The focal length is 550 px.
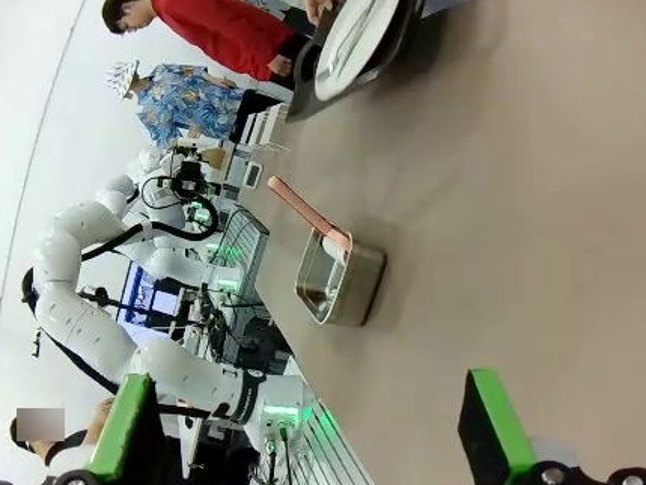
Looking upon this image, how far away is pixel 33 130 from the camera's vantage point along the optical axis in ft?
13.802

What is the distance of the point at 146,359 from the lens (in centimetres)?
104.2

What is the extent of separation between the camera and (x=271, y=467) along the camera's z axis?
3.829 feet

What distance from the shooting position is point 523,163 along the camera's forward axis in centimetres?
48.9

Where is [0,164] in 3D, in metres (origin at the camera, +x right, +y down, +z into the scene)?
(-2.813, -0.678, 4.151)

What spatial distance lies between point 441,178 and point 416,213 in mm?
57

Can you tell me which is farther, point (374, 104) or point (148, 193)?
point (148, 193)

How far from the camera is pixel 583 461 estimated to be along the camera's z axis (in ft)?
1.071

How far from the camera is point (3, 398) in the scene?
3684 mm

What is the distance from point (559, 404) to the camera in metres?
0.366

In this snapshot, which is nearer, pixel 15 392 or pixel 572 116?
pixel 572 116

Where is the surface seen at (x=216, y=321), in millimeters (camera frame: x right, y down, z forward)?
(-484, 358, 2417)

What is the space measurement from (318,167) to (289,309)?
0.959 ft

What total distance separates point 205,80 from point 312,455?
274.9cm

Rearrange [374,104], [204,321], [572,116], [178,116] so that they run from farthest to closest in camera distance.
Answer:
[178,116]
[204,321]
[374,104]
[572,116]

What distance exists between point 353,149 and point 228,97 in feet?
8.434

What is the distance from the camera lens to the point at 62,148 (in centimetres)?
440.1

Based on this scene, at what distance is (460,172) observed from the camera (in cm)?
59.1

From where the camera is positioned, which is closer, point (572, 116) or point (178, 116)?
point (572, 116)

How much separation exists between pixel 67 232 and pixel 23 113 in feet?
12.426

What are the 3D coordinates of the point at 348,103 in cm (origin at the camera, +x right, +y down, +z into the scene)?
(5.0, -27.1, 103.7)

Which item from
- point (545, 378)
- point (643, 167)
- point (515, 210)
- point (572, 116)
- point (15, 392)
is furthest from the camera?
point (15, 392)

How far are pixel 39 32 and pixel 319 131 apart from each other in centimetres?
415.5
